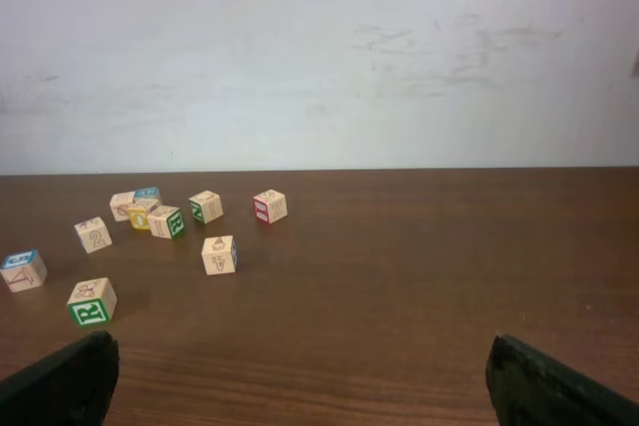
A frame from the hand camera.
The fingertips would come level with the block @ <92, 301> after a forward move of 20.8 centimeters.
With respect to the gripper tips, the lateral displacement of the block @ <92, 301> is 19.0 centimeters to the left.
